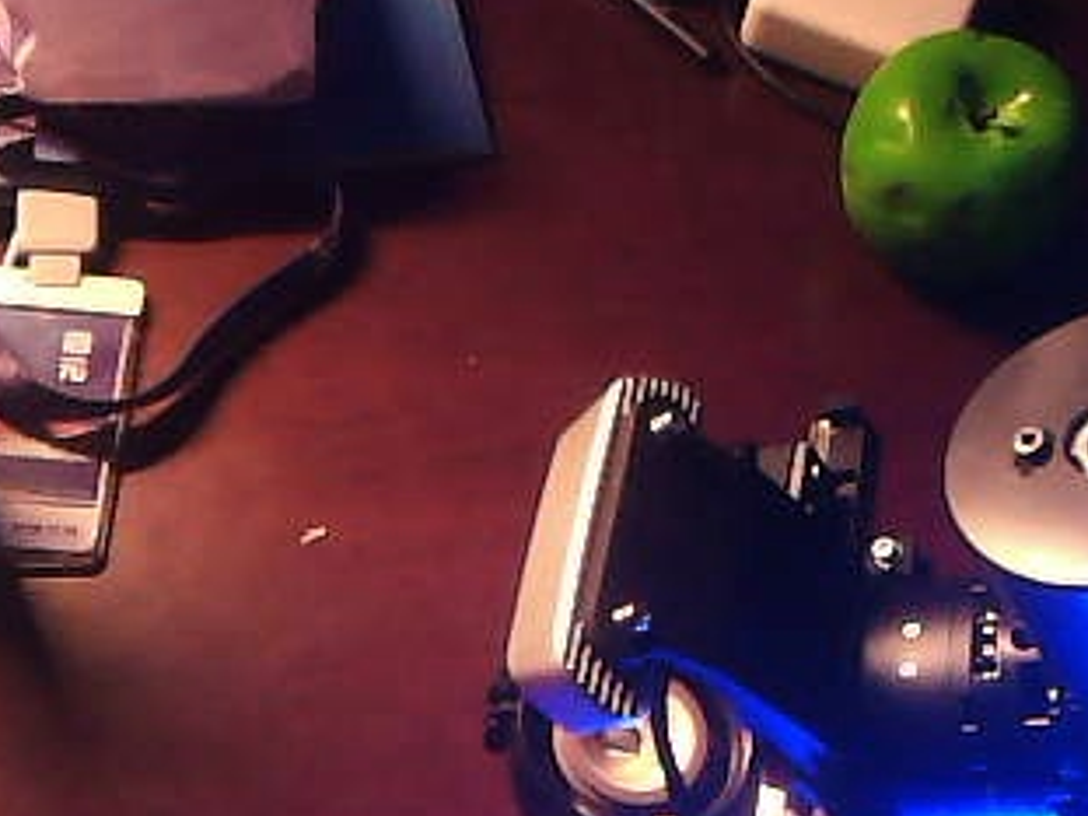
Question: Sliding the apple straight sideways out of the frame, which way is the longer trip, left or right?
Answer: left

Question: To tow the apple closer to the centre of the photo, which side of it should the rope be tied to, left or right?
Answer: left

